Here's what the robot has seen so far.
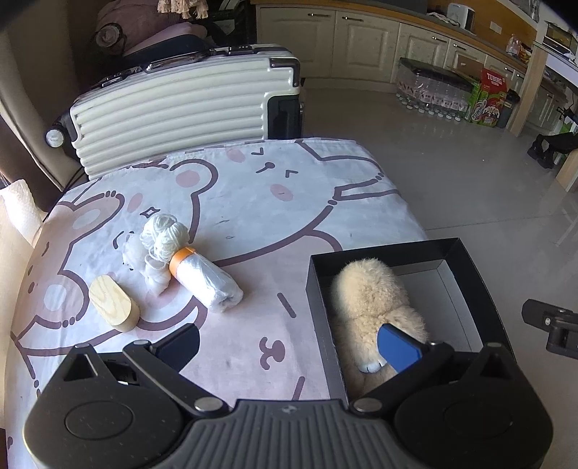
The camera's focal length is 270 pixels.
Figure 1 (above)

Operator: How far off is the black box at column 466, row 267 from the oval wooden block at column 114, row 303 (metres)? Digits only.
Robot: 0.438
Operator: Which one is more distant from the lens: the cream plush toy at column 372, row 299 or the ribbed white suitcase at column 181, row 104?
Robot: ribbed white suitcase
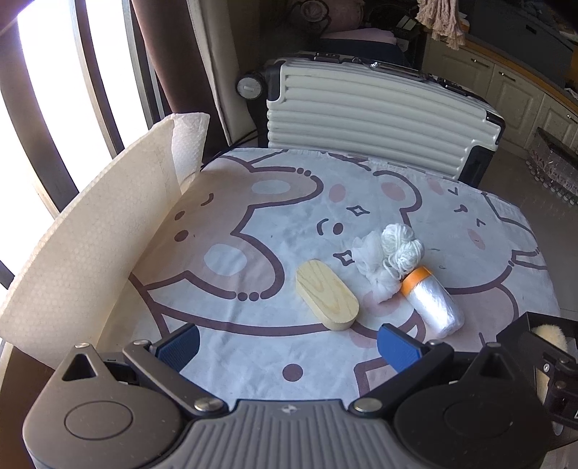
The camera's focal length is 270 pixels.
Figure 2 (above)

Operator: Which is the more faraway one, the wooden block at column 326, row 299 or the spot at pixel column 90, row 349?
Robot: wooden block at column 326, row 299
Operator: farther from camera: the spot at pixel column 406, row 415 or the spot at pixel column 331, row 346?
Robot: spot at pixel column 331, row 346
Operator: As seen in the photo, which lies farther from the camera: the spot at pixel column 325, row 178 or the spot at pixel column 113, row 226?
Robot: spot at pixel column 325, row 178
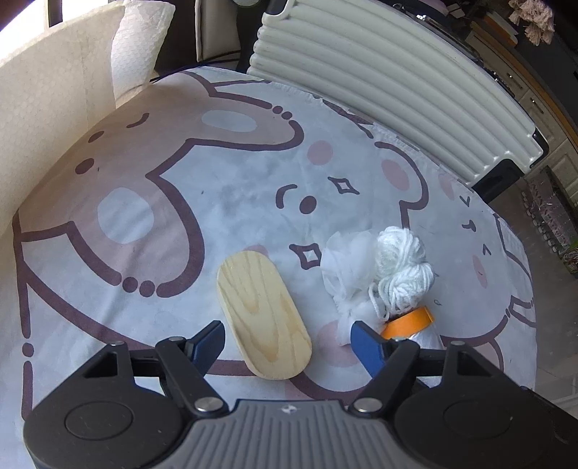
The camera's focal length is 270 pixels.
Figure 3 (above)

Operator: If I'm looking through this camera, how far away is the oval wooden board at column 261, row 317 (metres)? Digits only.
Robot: 0.171
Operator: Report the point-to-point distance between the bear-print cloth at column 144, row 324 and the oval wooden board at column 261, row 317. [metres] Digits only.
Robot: 0.085
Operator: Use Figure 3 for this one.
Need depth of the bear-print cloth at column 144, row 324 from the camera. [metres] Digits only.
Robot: 0.168
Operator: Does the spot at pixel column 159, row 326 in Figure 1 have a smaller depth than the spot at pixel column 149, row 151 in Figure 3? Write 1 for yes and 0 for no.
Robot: 0
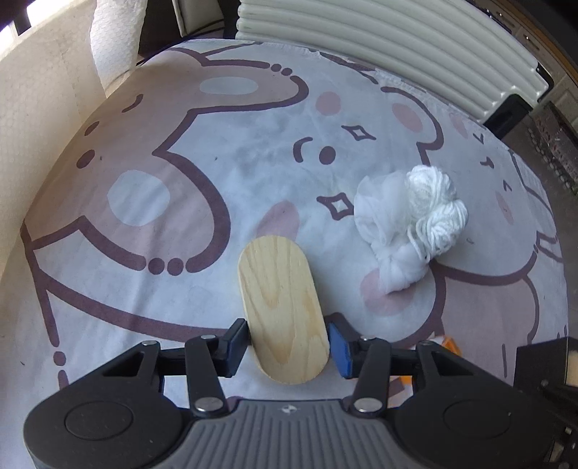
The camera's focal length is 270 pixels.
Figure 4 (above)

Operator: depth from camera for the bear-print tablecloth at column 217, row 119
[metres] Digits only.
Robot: 0.228
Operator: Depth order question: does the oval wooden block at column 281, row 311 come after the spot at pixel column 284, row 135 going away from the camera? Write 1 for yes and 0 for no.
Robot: 0
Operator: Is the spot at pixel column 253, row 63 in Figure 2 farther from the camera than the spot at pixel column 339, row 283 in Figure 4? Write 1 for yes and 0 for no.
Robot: 1
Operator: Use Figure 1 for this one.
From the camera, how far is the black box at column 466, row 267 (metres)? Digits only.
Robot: 0.280
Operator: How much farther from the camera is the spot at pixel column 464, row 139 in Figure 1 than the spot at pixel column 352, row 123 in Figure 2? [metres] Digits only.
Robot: 0.531
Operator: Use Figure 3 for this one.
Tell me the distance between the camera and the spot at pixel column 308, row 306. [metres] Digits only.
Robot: 0.208
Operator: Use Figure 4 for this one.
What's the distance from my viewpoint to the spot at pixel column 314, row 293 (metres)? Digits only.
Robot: 0.148
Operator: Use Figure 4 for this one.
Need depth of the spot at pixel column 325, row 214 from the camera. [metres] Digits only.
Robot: 0.207
